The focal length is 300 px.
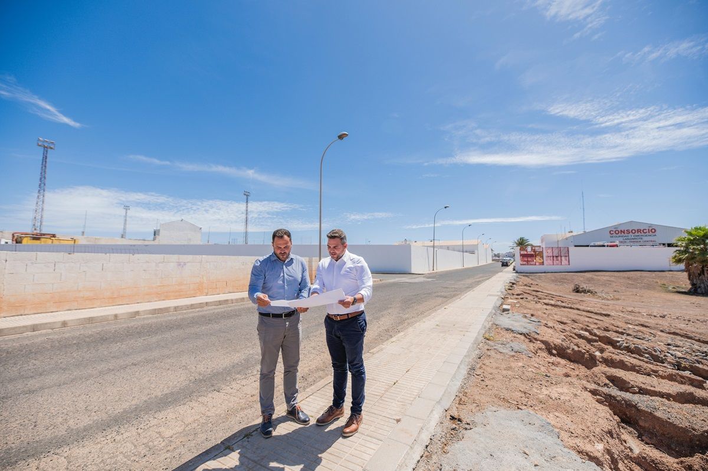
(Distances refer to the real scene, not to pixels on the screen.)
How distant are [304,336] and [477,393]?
3978 millimetres

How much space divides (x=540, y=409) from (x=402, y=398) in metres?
1.60

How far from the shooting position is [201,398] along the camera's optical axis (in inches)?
147

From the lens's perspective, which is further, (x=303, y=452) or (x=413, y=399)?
(x=413, y=399)

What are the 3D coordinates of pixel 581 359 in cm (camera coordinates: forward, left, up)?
(589, -450, -245)

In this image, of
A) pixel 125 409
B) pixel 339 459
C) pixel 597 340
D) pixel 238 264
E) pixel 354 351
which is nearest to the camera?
pixel 339 459

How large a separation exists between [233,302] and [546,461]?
458 inches

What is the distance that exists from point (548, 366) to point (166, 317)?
9.73 m

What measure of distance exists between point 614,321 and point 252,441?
10.7 meters

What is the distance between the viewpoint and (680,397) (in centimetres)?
427

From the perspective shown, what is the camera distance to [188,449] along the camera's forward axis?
270 centimetres

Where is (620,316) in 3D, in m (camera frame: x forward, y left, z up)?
(9.82, -8.80, -2.65)

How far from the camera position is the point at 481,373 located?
4.48 meters

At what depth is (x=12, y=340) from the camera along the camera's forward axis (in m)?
6.22

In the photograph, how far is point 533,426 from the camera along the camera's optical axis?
301cm

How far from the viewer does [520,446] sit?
2686 mm

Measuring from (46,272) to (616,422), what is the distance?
41.7 ft

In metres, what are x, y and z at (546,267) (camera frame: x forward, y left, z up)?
(33.03, -21.35, -3.50)

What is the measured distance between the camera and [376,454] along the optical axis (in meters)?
2.49

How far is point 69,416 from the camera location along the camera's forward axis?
3.30 m

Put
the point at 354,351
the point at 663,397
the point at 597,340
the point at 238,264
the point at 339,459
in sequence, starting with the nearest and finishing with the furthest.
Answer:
the point at 339,459
the point at 354,351
the point at 663,397
the point at 597,340
the point at 238,264

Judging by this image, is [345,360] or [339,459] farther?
[345,360]
